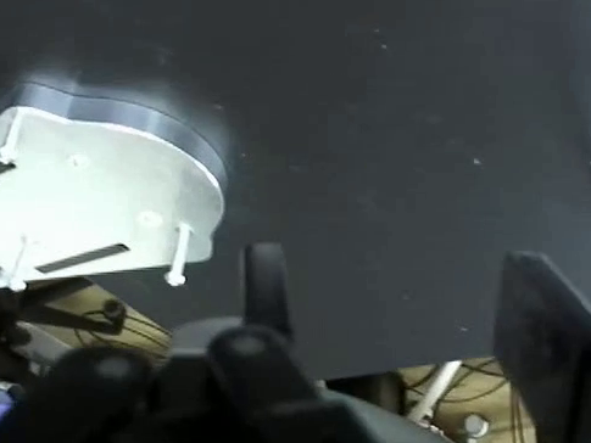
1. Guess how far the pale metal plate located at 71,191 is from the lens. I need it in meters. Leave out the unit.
0.592
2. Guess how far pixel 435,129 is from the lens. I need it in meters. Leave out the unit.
0.527
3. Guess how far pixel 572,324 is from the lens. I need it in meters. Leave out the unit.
0.141
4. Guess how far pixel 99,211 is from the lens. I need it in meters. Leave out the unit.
0.609
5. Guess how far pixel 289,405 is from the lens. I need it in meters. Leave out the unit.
0.105
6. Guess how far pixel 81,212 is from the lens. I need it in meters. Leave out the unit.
0.613
